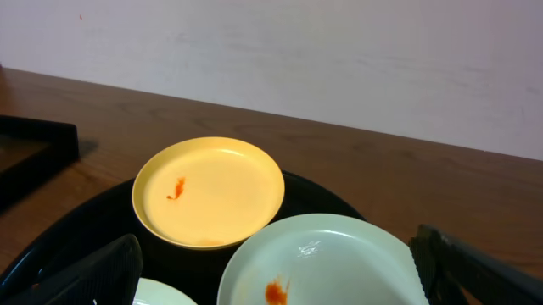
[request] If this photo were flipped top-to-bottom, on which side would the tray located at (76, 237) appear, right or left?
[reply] left
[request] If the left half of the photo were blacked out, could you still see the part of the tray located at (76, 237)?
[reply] no
